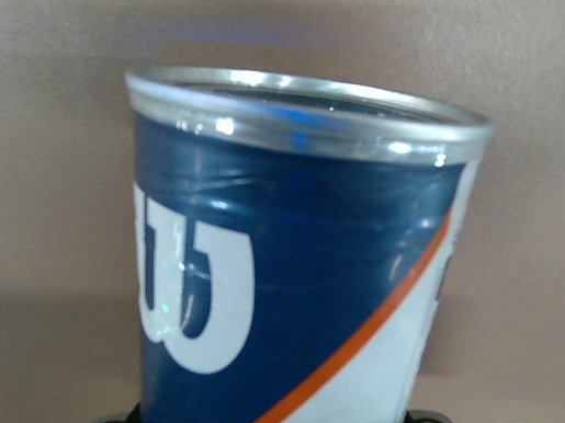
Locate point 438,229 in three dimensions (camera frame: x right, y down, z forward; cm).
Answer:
(4.6, 0.5, 12.2)

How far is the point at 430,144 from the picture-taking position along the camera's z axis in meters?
0.12

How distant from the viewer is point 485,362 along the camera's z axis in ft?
0.51

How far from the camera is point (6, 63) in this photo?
130 millimetres

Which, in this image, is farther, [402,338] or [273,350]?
[402,338]

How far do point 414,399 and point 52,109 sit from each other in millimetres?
167

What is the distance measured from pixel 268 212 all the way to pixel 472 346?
4.13 inches

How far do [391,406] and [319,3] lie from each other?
109 millimetres

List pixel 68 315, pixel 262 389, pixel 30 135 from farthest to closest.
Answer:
pixel 68 315 > pixel 30 135 > pixel 262 389

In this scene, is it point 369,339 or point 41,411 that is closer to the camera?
point 369,339

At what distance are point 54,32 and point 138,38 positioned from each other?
2.5cm

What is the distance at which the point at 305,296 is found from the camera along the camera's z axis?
0.315 ft

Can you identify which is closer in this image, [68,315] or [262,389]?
[262,389]

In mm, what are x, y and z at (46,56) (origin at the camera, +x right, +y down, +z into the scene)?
(-69, -46, 129)

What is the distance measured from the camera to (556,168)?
0.418 feet

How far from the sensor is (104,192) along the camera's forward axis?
0.469 ft

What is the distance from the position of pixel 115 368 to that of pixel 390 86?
0.484ft

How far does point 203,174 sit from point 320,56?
51mm

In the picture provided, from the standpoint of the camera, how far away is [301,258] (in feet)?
0.32

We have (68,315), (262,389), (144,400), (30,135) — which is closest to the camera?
(262,389)

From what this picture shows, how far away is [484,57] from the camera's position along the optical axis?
0.12 metres

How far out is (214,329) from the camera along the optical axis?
0.322 feet

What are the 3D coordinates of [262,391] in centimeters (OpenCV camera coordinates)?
(-0.4, 4.0, 9.3)
